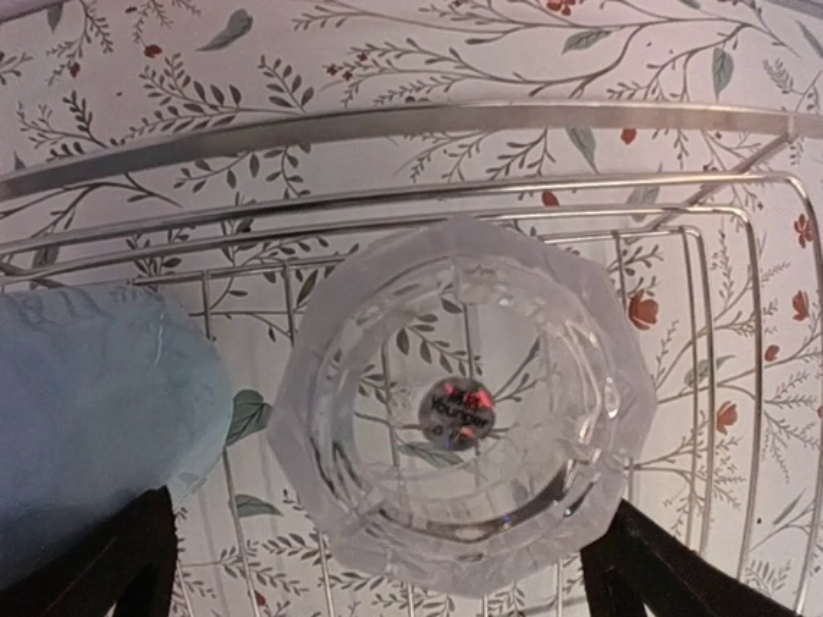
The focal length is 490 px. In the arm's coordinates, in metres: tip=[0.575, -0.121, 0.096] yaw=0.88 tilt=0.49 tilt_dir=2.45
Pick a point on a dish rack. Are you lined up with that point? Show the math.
Dish rack: at (685, 201)
Going straight down, the gripper lands at: (379, 523)
Gap right in the picture ~ 0.138 m
Gap up in the picture ~ 0.088 m
Picture right, in the arm's axes = (cos(yaw), sin(yaw)) = (cos(0.88), sin(0.88)) = (0.637, 0.771)
Picture up, in the arm's axes = (-sin(yaw), cos(yaw)) = (-0.771, 0.637)
Move = gap right * picture right + gap up * picture up = 0.138 * (0.637, 0.771) + 0.088 * (-0.771, 0.637) = (0.020, 0.162) m
Target = tip + move = (0.575, -0.121) + (0.020, 0.162) = (0.595, 0.041) m
Length of the move = sqrt(0.020**2 + 0.162**2) = 0.163 m
Lined up (within 0.02 m)? 0.163 >= 0.02, so no
